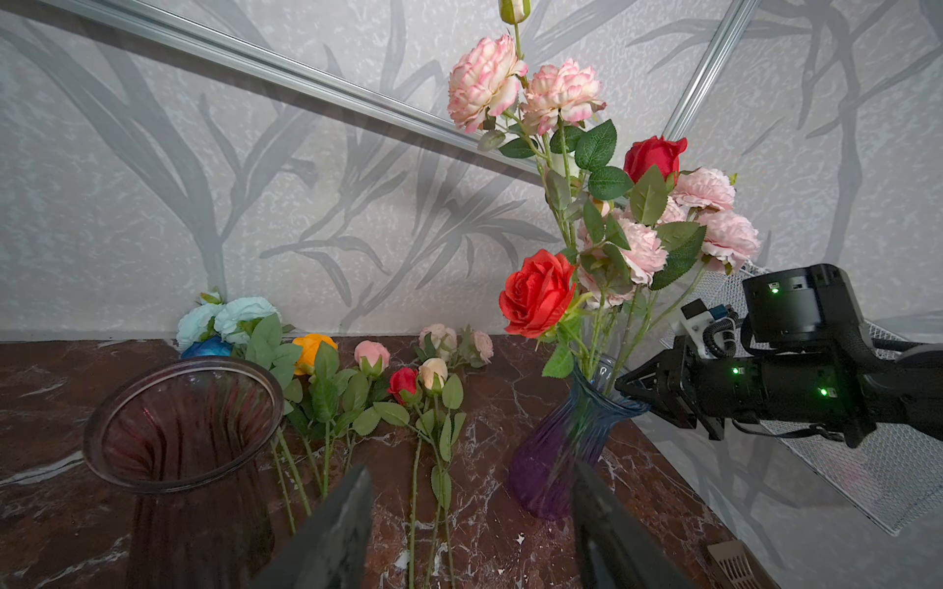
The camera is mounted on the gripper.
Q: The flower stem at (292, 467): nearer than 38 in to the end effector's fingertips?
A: Yes.
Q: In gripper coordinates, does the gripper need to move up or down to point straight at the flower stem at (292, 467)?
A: Down.
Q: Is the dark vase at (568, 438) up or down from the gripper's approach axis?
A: Down.
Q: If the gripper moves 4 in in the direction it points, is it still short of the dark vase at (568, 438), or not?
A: Yes.
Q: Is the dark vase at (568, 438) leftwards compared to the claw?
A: No.
